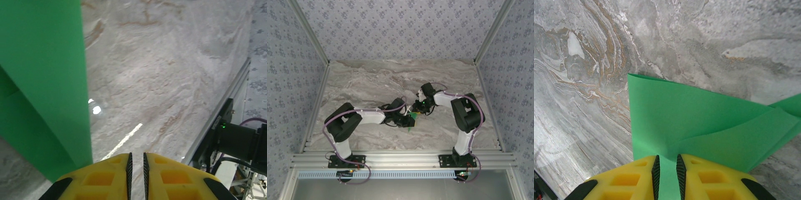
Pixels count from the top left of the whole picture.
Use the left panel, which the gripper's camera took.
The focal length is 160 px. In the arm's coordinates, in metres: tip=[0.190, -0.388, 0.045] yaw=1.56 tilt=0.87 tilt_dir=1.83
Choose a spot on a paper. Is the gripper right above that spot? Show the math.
Paper: at (41, 83)
Where the gripper would land: (101, 142)
Offset right in the image ≈ -0.036 m
Offset up in the image ≈ 0.047 m
Image right, in the arm's axes = (cos(yaw), sin(yaw)) = (cos(1.56), sin(1.56)) = (0.011, 1.000)
Image up, in the arm's axes = (-sin(yaw), cos(yaw)) = (-1.000, 0.011)
Move = offset right × image right + offset up × image up = -0.036 × (0.011, 1.000) + 0.047 × (-1.000, 0.011) = (-0.047, -0.035) m
Target = tip + move = (0.190, -0.388) + (-0.047, -0.035) = (0.143, -0.423) m
Distance to move = √((-0.047)² + (-0.035)²) = 0.059 m
Lined up (within 0.02 m)? 0.059 ≥ 0.02, so no
